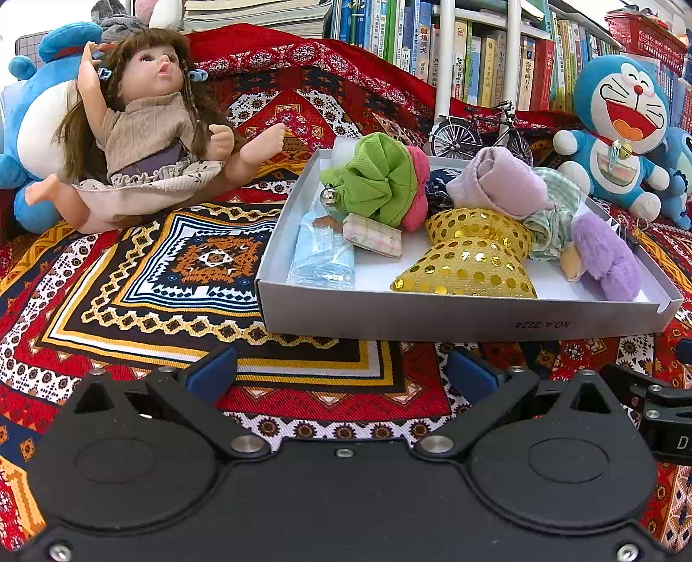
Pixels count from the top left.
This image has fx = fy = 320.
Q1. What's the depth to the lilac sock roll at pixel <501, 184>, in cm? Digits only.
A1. 19.8

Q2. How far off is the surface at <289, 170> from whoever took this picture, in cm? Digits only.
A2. 35.2

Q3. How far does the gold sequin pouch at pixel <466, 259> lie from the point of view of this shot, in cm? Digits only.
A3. 16.6

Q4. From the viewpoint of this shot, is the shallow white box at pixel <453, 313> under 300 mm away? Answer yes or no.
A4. yes

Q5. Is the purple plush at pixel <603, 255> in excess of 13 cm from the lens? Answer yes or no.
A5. yes

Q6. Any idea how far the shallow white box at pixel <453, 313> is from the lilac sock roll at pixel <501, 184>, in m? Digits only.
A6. 0.110

